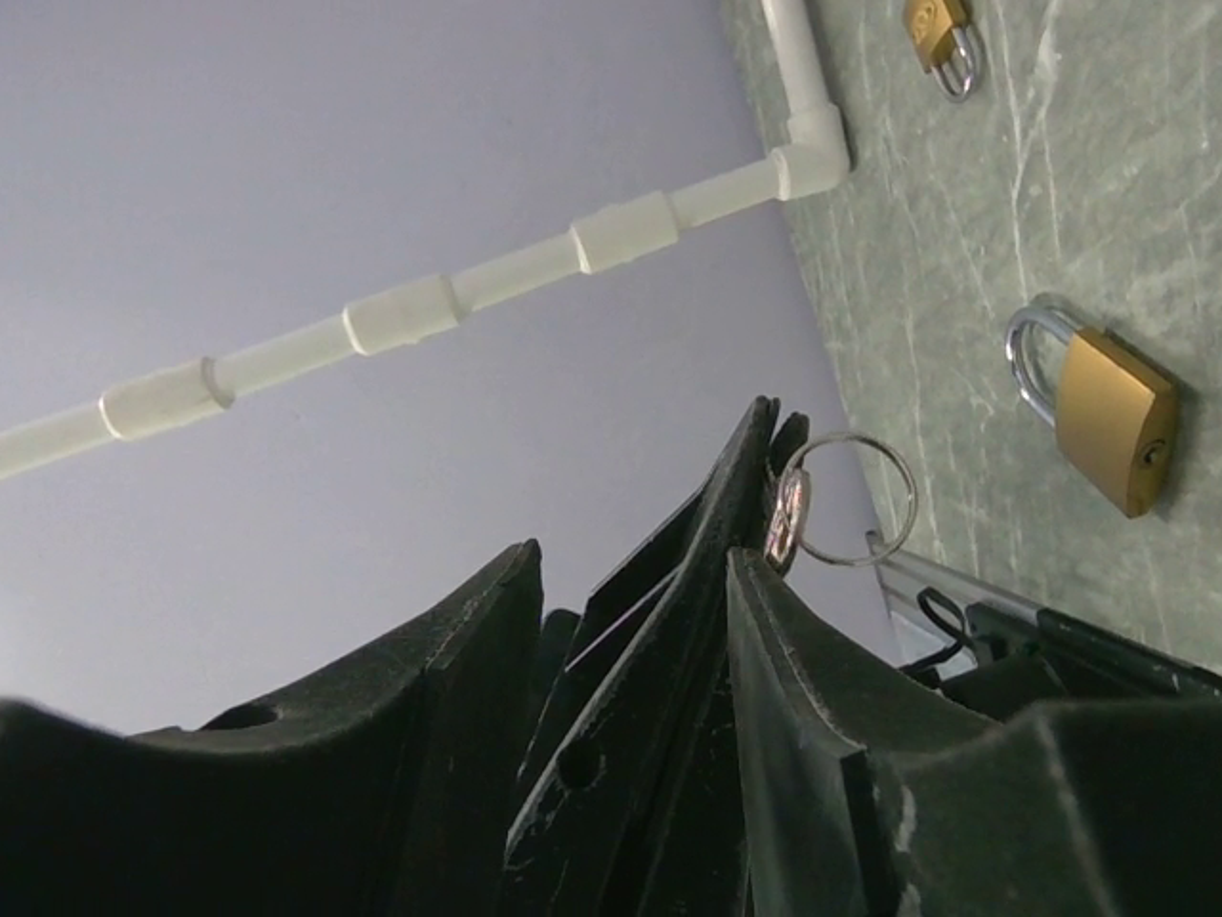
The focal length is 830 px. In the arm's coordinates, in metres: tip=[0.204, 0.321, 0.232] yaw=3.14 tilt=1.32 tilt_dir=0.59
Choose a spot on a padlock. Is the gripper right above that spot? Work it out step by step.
Padlock: pixel (1112, 415)
Where the gripper would land: right of the image
Error right in the image ≈ -0.001 m
Error up in the image ≈ -0.176 m
Image right, in the arm's axes = (cos(yaw), sin(yaw)) = (cos(3.14), sin(3.14)) = (-1.000, 0.002)
Image up, in the arm's axes = (-sin(yaw), cos(yaw)) = (-0.002, -1.000)
Move = error right * image right + error up * image up = -0.001 * (-1.000, 0.002) + (-0.176) * (-0.002, -1.000) = (0.001, 0.176) m
Goal = tip + move = (0.204, 0.321) + (0.001, 0.176) = (0.205, 0.497) m
Distance to move = sqrt(0.001^2 + 0.176^2) = 0.176 m
Lined up (within 0.02 m)? 0.176 >= 0.02, so no
